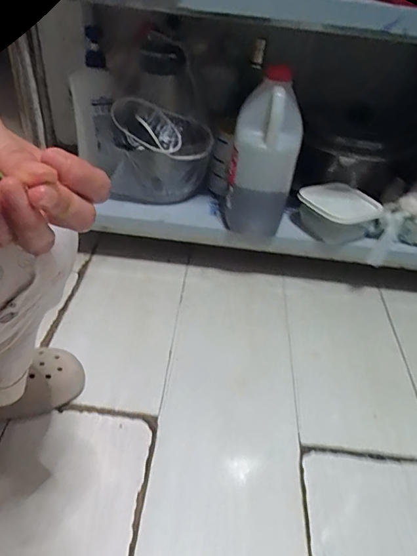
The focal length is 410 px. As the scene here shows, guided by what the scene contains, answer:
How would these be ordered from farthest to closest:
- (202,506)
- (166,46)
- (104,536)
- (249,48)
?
(249,48) > (166,46) > (202,506) > (104,536)

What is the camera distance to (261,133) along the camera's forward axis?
2.060 feet

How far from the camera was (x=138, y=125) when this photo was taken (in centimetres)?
67.4

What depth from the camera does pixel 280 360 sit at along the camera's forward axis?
0.675m

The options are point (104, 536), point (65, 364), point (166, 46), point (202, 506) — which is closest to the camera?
point (104, 536)

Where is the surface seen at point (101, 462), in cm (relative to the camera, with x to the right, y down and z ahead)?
(-13.7, 23.6, 52.6)

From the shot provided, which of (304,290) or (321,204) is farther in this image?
(304,290)

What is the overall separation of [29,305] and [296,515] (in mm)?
402

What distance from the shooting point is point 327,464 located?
0.544 metres

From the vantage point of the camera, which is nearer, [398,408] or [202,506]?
[202,506]

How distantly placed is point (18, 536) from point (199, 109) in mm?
656

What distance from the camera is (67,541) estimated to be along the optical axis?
453 millimetres

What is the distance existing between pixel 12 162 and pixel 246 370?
55.0 cm

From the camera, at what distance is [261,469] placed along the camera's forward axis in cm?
54.0

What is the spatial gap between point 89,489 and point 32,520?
2.64 inches

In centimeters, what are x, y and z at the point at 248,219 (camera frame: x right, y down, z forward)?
(7.2, -10.5, 73.3)

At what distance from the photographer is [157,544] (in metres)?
0.477

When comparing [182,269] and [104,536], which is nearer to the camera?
[104,536]

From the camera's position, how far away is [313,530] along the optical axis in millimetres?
481

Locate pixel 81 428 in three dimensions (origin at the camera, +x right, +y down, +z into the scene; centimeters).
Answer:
(-17.2, 20.4, 55.6)

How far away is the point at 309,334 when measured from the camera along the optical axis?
2.322 ft

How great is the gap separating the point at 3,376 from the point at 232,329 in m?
0.383

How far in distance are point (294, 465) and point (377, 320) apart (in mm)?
335
